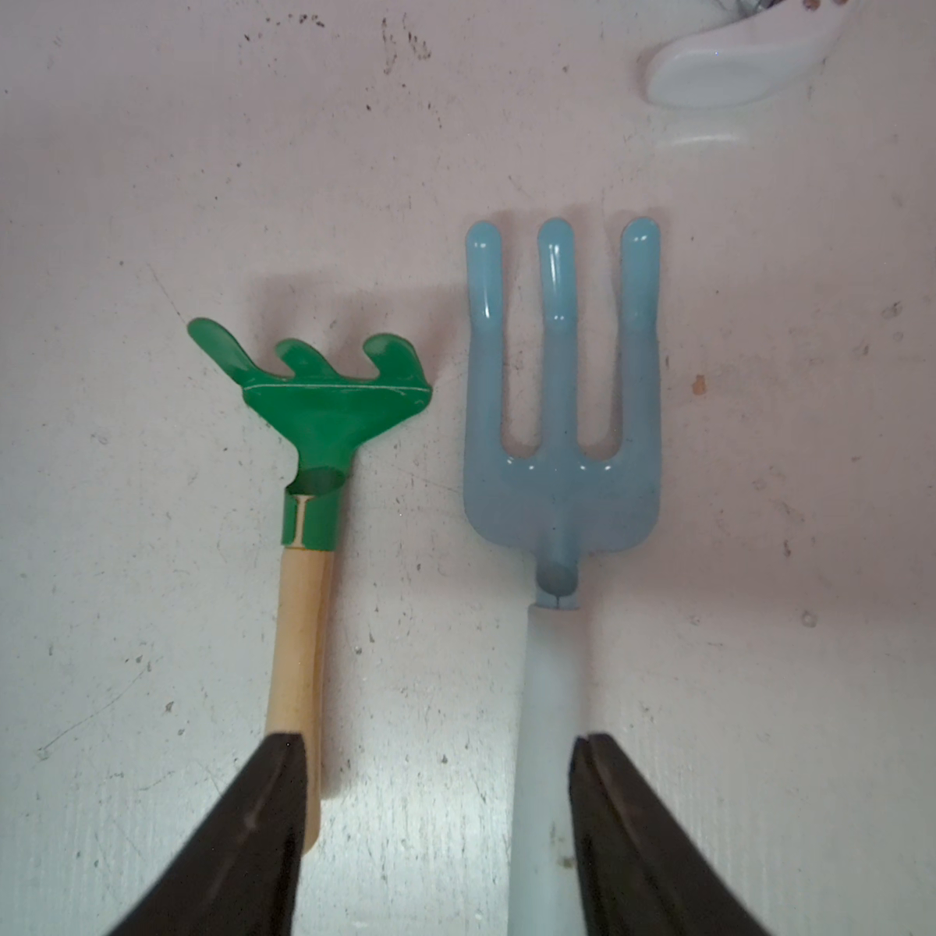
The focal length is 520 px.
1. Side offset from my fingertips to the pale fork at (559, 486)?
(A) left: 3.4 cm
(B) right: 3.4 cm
B
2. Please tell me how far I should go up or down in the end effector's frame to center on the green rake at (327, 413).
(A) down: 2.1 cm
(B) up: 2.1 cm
B
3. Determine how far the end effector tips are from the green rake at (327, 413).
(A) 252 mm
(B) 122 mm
B
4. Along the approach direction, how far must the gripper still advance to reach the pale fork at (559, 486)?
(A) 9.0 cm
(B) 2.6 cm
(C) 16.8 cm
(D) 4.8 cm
A
